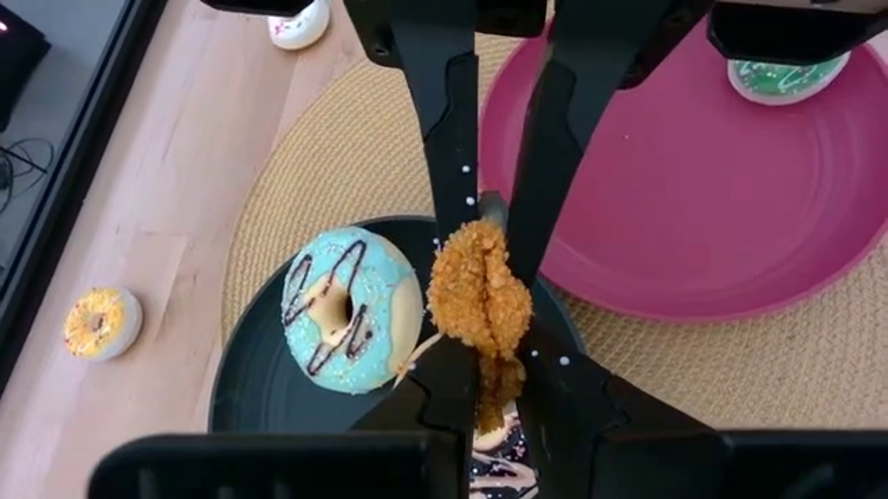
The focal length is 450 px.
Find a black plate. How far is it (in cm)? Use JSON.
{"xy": [264, 402], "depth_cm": 24.6}
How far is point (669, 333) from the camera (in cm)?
21.8
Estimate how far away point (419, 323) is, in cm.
21.8
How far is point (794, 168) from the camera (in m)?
0.223
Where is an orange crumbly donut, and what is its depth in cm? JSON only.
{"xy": [479, 298], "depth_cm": 8.9}
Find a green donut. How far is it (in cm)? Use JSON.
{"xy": [784, 76], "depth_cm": 22.1}
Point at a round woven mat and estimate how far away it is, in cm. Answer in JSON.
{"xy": [319, 153], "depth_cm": 30.7}
